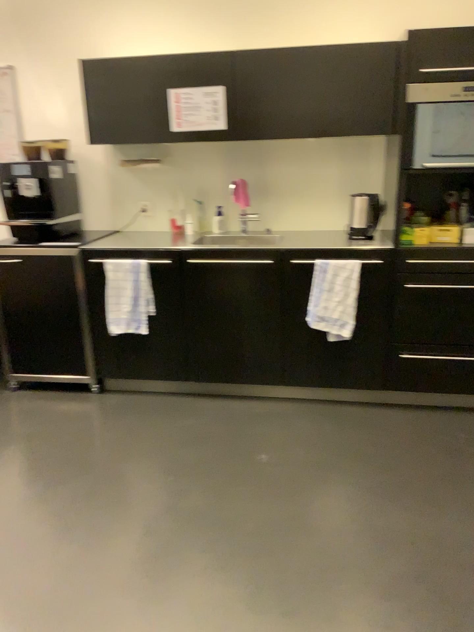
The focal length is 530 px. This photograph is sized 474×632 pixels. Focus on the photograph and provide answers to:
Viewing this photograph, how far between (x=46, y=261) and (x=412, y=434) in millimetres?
2150

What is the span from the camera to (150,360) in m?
3.04

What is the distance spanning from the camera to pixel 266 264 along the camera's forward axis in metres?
2.74

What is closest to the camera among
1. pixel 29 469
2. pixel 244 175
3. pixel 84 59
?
pixel 29 469

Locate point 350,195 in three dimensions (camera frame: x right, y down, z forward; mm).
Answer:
(672, -669, 3084)

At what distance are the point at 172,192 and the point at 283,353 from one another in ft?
4.12

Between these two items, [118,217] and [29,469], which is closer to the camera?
[29,469]

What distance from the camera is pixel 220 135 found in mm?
2854

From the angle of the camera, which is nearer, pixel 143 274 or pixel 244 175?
pixel 143 274

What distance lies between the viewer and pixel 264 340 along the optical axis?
290 centimetres

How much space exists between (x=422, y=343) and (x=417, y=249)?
51 cm

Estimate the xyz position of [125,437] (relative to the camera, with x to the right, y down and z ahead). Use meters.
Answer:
(-0.56, 0.65, 2.66)

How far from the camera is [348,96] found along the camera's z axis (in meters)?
2.70

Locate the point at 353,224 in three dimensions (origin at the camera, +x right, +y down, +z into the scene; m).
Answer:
(0.64, -0.46, 2.86)

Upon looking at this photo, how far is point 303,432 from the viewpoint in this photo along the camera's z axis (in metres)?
2.68

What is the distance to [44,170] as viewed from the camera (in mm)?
3223

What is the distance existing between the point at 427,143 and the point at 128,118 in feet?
5.16

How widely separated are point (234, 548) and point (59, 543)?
650 mm

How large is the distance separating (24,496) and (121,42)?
2.52 meters

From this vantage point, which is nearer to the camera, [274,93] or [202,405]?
[274,93]

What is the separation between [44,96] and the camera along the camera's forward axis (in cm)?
326

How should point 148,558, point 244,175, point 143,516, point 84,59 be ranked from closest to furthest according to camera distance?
point 148,558 → point 143,516 → point 84,59 → point 244,175

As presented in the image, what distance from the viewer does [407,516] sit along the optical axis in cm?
205
